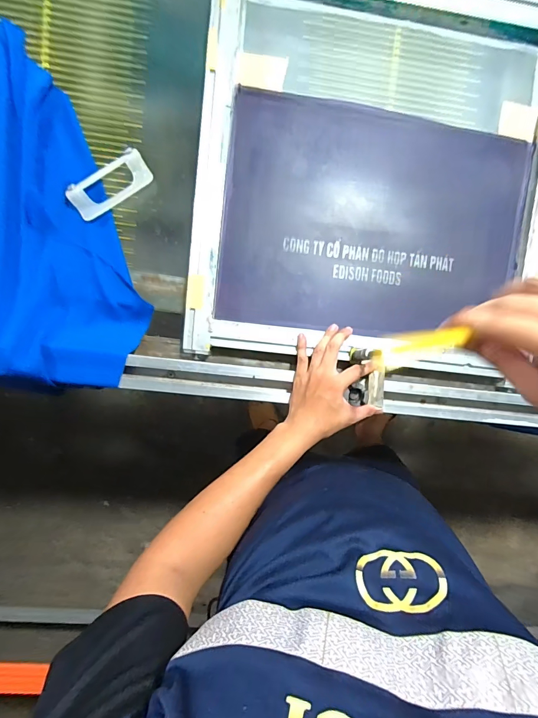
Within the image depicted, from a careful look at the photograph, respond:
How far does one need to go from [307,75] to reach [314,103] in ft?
0.127

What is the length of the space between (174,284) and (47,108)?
0.285 m

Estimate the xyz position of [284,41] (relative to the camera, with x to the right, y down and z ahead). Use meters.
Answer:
(0.028, -0.454, 0.576)

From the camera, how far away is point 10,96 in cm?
55.6

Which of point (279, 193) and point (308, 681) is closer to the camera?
point (308, 681)

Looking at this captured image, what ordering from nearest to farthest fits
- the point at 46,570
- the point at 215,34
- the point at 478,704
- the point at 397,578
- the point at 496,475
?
the point at 478,704, the point at 397,578, the point at 215,34, the point at 496,475, the point at 46,570

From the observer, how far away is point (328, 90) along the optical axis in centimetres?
58.5

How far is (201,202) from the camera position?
21.59 inches

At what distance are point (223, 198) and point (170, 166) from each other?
0.292 ft

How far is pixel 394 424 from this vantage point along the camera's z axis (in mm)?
1322

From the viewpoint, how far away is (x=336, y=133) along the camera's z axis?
575 mm

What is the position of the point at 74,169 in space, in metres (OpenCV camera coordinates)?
(-0.273, -0.261, 0.564)

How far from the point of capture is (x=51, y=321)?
1.775 ft

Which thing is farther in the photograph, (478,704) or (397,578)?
(397,578)

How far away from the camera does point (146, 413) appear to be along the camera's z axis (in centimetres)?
140.7

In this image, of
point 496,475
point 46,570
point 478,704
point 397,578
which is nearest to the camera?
point 478,704

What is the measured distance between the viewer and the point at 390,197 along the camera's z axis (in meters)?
0.573

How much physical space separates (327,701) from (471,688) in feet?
0.275

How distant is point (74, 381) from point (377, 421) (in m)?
1.072

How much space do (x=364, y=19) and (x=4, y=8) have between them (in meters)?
0.498

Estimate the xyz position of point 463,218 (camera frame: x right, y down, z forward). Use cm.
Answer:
(31.4, -21.5, 57.6)

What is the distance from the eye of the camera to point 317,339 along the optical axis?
21.53 inches
